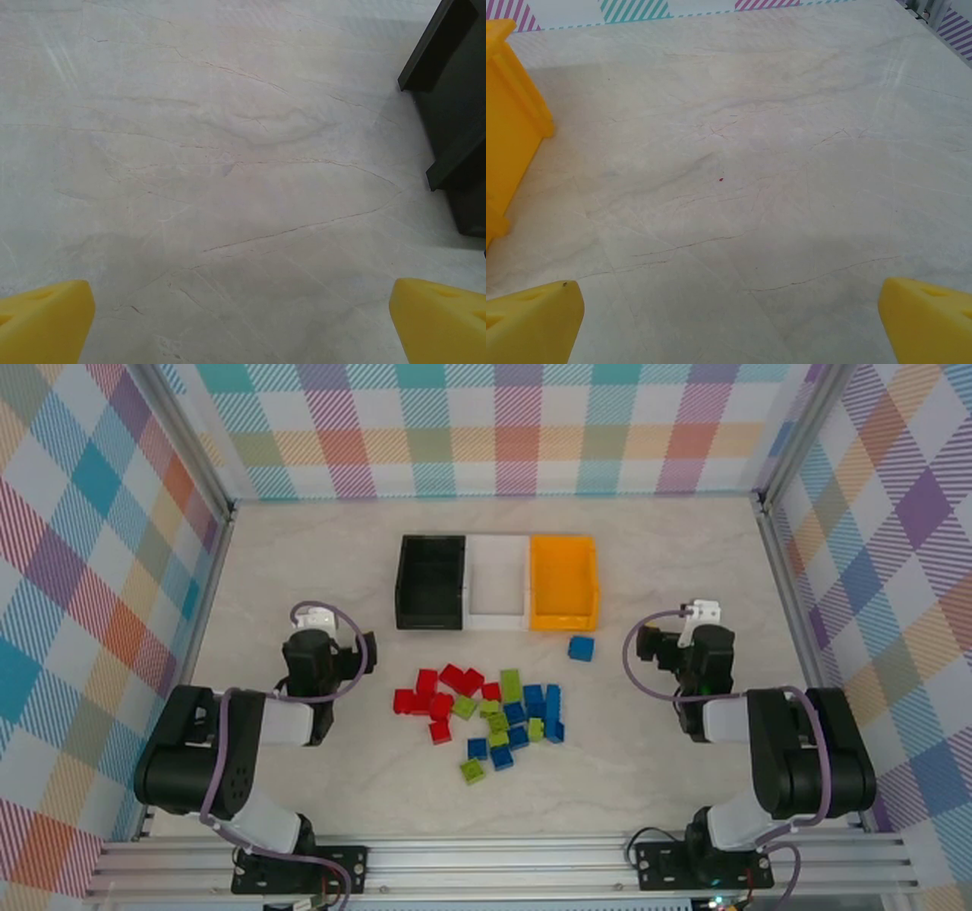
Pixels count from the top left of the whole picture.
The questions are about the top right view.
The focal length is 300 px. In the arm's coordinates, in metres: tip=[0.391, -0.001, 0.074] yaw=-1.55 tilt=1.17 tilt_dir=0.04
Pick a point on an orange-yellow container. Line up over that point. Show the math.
Orange-yellow container: at (509, 121)
Where the gripper would land: (736, 343)
Error right in the picture ~ -0.144 m
Error up in the picture ~ 0.121 m
Picture right, in the arm's axes = (cos(yaw), sin(yaw)) = (cos(-1.55), sin(-1.55)) = (0.021, -1.000)
Picture up, in the arm's axes = (-sin(yaw), cos(yaw)) = (1.000, 0.021)
Move = error right * picture right + error up * picture up = -0.144 * (0.021, -1.000) + 0.121 * (1.000, 0.021) = (0.118, 0.147) m
Target = tip + move = (0.391, -0.001) + (0.118, 0.147) = (0.509, 0.146) m
Distance to move = sqrt(0.118**2 + 0.147**2) = 0.189 m
Lined up to begin with (within 0.02 m)? 0.189 >= 0.02, so no
